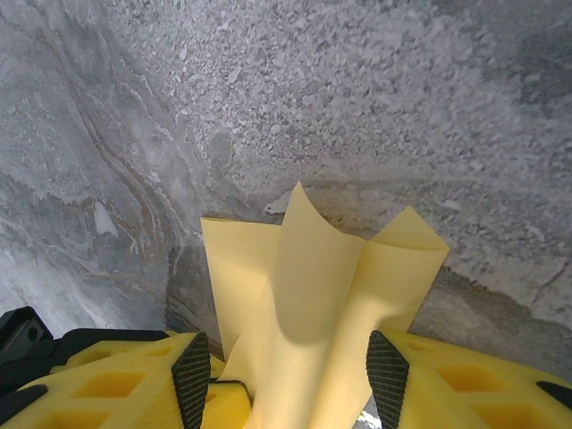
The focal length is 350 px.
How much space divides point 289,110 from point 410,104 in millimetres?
32

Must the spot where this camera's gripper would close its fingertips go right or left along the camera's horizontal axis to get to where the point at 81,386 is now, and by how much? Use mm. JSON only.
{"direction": "left", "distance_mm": 39}

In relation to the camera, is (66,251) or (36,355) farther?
(66,251)

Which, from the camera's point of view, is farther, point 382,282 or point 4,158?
point 4,158

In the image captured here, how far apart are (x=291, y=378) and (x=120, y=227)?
0.354 ft

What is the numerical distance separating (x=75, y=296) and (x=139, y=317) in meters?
0.08

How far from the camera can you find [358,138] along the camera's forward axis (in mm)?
81

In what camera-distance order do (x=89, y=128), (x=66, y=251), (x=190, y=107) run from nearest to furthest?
(x=190, y=107)
(x=89, y=128)
(x=66, y=251)

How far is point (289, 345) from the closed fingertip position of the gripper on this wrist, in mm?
14

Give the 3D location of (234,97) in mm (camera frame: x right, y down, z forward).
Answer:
(-15, -34, 101)

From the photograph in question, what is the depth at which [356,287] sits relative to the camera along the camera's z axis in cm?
8.9

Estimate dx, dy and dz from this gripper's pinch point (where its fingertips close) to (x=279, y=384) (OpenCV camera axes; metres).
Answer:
(-0.004, 0.020, 0.021)

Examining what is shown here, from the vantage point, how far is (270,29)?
88mm

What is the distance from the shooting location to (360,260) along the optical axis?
8.7cm

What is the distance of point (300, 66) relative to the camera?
86mm

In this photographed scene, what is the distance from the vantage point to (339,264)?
89mm

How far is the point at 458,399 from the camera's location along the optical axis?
0.189ft

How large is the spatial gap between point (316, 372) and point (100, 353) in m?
0.08

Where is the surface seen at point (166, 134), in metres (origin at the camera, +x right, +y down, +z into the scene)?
(-0.043, -0.029, 0.125)

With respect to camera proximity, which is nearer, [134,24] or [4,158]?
[134,24]

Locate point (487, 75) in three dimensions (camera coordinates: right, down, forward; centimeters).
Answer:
(3.7, -2.6, 6.3)

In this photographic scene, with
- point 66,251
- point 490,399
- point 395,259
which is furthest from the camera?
point 66,251

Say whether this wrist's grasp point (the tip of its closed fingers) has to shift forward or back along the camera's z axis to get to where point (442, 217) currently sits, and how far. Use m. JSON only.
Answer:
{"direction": "back", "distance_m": 0.019}

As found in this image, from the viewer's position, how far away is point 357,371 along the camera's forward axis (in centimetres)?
9.7

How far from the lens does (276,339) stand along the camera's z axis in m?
0.11

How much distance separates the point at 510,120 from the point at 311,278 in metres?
0.06

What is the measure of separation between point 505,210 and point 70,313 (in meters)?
0.27
